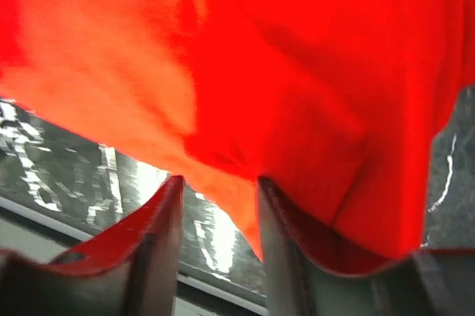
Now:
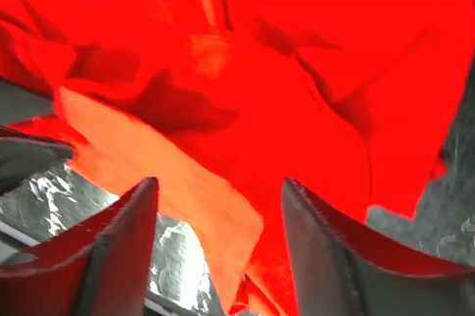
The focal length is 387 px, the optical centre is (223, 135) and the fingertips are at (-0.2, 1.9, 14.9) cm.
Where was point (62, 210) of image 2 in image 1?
[37, 164]
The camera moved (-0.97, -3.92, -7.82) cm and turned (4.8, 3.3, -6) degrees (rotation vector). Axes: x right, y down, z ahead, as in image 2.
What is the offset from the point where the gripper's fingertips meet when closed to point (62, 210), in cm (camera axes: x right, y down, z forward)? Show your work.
Same point in image 1: (37, 164)
Lens distortion: small
Without the rotation = (37, 164) rotated by (-4.8, -3.3, 6) degrees = (3, 177)
Shift in x = 3 - 62 = -59 px
Pixels from centre = 3 - 223 = -220 px
Depth = (focal length × move right - pixels from centre × move ahead) / shift = (387 × (-0.97) - (-220) × (-7.82)) / (-59) = (-375.39 - 1720.4) / (-59) = -2095.79 / (-59) = 35.5 cm
Right of the camera = (x - centre x) × depth / focal length = (62 - 223) × 35.5 / 387 = -14.8 cm
Down from the camera = (y - centre y) × depth / focal length = (210 - 135) × 35.5 / 387 = 6.9 cm
Offset = (right, down, depth) - fingertips = (-14.8, 6.9, 35.5) - (-0.2, 1.9, 14.9) = (-14.6, 5.0, 20.6) cm
Between the fingers? no
